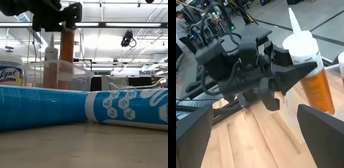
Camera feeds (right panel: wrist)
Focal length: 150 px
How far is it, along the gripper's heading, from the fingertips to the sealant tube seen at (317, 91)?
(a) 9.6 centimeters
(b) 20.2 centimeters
b
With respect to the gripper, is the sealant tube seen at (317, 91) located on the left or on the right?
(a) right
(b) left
a
